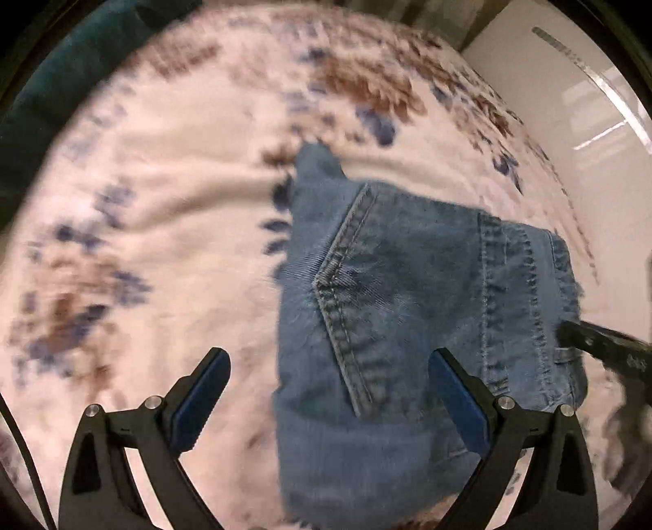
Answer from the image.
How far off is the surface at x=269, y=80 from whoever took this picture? 22.9 cm
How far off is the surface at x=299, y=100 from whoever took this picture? 22.3 cm
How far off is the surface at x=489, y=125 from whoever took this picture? 31.0 cm
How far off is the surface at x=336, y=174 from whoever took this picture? 20.0 cm
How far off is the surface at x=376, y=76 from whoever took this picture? 26.9 cm
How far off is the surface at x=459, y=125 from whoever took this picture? 27.4 cm
